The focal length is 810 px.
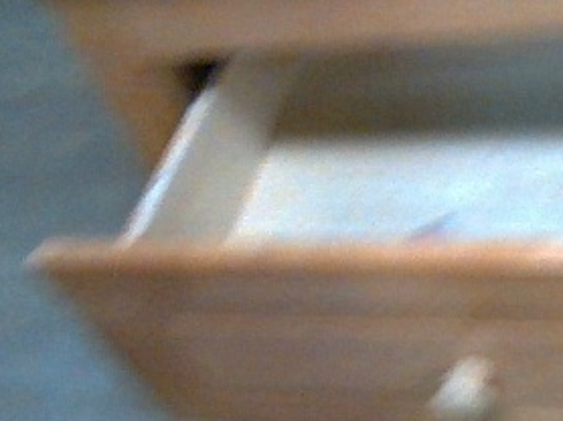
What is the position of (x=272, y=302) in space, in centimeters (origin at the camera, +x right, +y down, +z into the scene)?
(-0.3, 4.0, 35.0)

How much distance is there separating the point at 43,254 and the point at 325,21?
7.01 inches

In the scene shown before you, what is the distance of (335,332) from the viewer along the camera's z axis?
354mm

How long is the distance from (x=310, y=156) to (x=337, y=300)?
0.705 feet

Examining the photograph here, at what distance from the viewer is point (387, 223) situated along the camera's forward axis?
1.568 feet

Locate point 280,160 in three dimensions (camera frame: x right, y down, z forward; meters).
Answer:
(0.001, -0.032, 0.545)

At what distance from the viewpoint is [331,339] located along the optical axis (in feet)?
1.179

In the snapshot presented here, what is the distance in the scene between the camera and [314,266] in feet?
1.063

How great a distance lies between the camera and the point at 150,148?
1.750ft

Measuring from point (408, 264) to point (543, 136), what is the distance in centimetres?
22.3

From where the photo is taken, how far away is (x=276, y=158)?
0.548m

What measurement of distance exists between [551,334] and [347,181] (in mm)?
221

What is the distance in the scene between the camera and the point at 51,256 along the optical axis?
376mm

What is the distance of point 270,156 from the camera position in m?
0.551

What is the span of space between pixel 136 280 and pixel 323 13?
164 mm

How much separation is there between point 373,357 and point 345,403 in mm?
52

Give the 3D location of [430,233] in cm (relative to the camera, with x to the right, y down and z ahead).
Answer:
(8.6, 1.3, 46.2)

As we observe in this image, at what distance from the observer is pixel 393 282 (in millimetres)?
317
